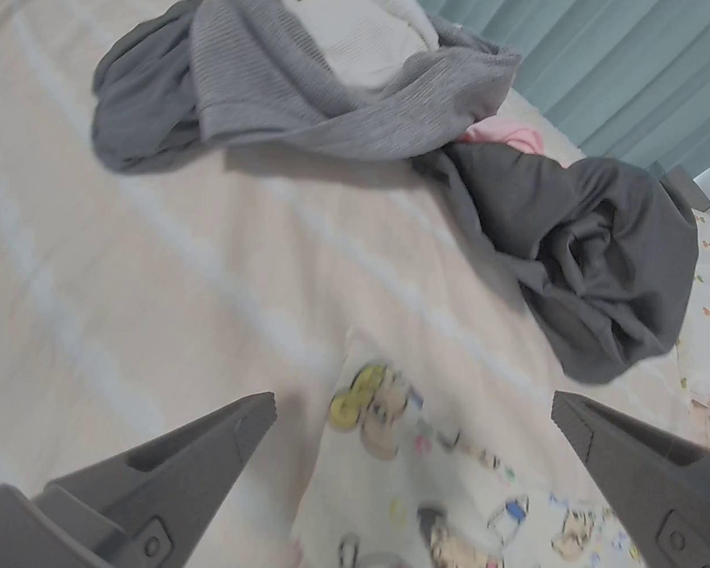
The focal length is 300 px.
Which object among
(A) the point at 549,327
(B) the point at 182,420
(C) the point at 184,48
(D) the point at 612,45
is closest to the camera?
(B) the point at 182,420

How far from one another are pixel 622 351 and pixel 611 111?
1.183 metres

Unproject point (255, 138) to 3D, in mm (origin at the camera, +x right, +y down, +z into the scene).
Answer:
(-62, -85, 165)

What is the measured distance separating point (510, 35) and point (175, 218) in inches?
47.39

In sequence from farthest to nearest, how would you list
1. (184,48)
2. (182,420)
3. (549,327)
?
(549,327) → (184,48) → (182,420)

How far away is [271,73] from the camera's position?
16.2 centimetres

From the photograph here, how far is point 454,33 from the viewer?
20.4cm

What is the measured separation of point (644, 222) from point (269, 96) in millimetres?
265

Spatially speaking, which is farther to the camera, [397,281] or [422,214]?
[422,214]

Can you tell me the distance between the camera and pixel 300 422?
0.142m

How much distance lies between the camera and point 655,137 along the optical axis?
0.732m

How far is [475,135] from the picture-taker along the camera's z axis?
0.214m

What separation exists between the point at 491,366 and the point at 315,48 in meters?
0.269

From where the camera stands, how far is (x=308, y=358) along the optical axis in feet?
0.520

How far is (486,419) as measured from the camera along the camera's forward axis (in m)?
0.181

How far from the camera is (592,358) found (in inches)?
8.38

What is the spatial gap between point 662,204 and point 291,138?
0.837 feet

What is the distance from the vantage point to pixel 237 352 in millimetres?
146

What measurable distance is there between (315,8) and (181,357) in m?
0.279

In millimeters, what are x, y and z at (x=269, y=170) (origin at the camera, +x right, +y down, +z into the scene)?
(-64, -79, 202)

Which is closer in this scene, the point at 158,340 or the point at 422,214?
the point at 158,340

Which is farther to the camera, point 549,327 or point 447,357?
point 549,327

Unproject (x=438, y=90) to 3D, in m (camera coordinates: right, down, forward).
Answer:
(0.056, -0.141, 0.181)
